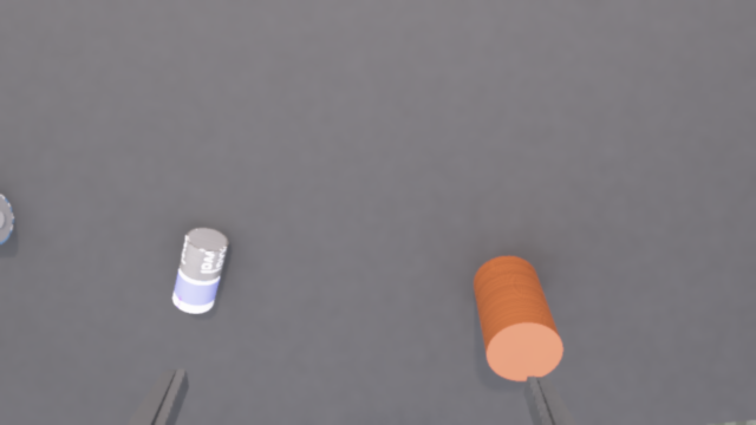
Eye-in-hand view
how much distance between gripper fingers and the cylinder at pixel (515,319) 21.5 cm from the fingertips.
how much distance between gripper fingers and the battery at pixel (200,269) 25.9 cm from the fingertips.
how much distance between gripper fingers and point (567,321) 31.1 cm from the fingertips.
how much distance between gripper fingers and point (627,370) 35.8 cm from the fingertips.
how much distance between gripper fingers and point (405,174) 23.8 cm from the fingertips.
